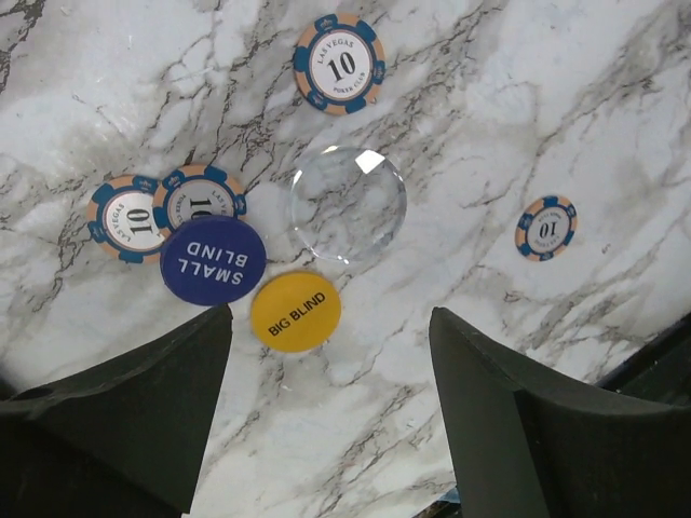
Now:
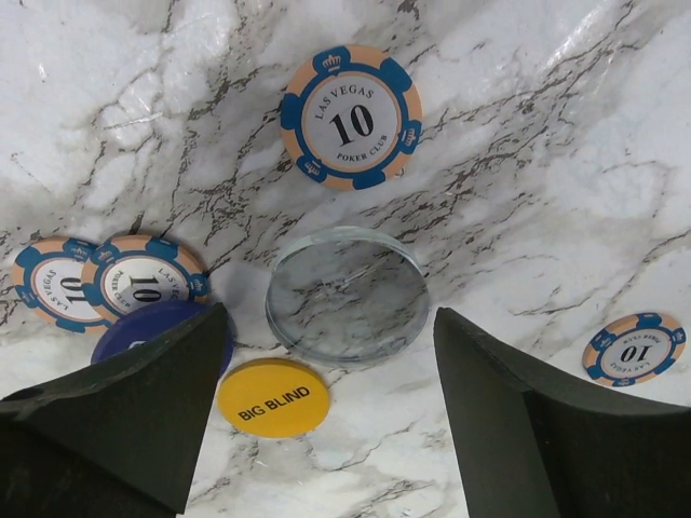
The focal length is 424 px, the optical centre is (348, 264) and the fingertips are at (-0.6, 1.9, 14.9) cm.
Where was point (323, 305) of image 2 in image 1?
[330, 210]
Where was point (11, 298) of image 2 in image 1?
[79, 239]
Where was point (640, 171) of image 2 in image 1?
[520, 89]
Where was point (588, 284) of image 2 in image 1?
[507, 176]
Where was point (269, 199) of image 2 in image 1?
[287, 128]
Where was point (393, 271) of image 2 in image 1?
[378, 176]
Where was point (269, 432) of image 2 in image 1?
[294, 346]
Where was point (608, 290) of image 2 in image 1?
[520, 180]
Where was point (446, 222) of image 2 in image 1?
[408, 136]
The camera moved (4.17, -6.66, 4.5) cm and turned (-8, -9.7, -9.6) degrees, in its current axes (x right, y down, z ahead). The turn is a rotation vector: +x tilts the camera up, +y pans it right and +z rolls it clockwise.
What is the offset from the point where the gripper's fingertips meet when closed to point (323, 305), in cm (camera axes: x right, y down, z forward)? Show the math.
Match in image 1: (330, 210)
Lens distortion: small
With the camera's turn undone = (330, 210) rotated by (8, 9.7, 9.6) degrees = (417, 151)
Shift in y = 151 - 305 = -154 px
Pixels from centre = 151 - 264 = -113 px
Depth = (focal length · move down - pixels from centre · move ahead) / shift = (424 · (-6.66) - (-113) · 4.5) / (-154) = (-2823.84 - (-508.5)) / (-154) = -2315.34 / (-154) = 15.0 cm
Right of the camera = (x - centre x) · depth / focal length = (323 - 348) · 15.0 / 424 = -0.9 cm
Down from the camera = (y - centre y) · depth / focal length = (305 - 264) · 15.0 / 424 = 1.5 cm
Offset = (right, down, depth) - fingertips = (-0.9, 1.5, 15.0) - (-0.6, 1.9, 14.9) = (-0.3, -0.4, 0.1) cm
Would the fingertips close on that exact spot? yes
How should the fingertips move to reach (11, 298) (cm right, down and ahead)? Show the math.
Match in image 1: (79, 239)
Lens distortion: small
With the camera's turn undone = (79, 239) rotated by (8, 9.7, 9.6) degrees = (177, 147)
Shift in x = 177 - 11 = 166 px
Pixels from centre = 177 - 348 = -171 px
Depth = (focal length · move right - pixels from centre · move ahead) / shift = (424 · 4.17 - (-171) · 4.5) / 166 = (1768.08 - (-769.5)) / 166 = 2537.58 / 166 = 15.3 cm
Right of the camera ≈ -12.3 cm
Down from the camera ≈ 1.3 cm
Offset = (right, down, depth) - fingertips = (-12.3, 1.3, 15.3) - (-0.6, 1.9, 14.9) = (-11.7, -0.6, 0.4) cm
Would the fingertips close on that exact spot? no
